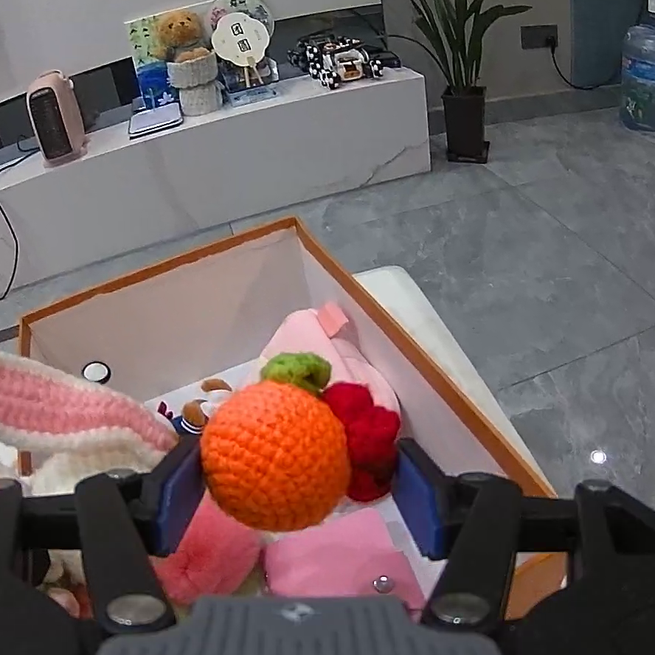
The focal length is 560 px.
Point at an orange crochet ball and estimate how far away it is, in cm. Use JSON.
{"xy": [274, 442], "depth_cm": 12.0}
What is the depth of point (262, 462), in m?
0.119
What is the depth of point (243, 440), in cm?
12.3
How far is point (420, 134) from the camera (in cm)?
150.6
